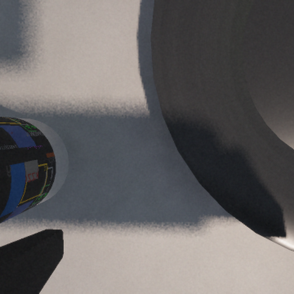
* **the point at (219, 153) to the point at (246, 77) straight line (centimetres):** 4
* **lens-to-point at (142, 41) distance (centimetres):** 15
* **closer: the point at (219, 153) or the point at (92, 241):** point at (219, 153)
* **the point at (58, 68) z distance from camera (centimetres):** 16
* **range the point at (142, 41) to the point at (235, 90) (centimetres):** 6
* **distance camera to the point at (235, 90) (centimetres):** 14
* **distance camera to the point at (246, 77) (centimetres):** 14
